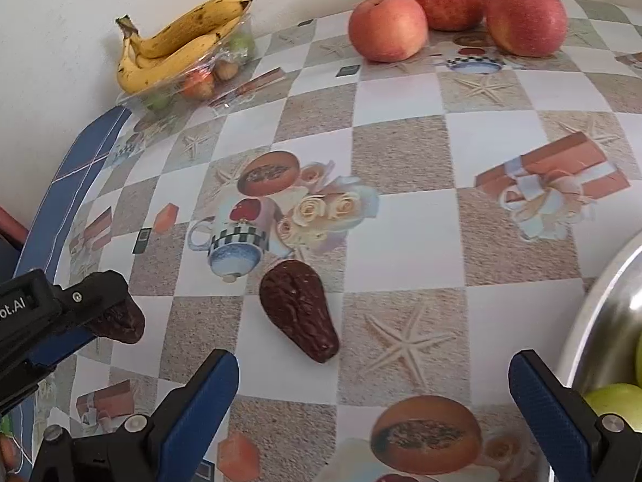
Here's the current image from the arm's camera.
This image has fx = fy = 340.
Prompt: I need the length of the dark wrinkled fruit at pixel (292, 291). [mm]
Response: Around 52 mm

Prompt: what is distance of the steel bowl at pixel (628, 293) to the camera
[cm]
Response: Around 12.6 cm

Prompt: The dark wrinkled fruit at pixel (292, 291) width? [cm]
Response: Around 2.8 cm

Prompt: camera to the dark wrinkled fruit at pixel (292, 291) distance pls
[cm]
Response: Around 15.4 cm

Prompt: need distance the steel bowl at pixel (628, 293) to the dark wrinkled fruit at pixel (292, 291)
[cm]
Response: Around 16.4 cm

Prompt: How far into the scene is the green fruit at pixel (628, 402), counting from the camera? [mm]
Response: Around 92 mm

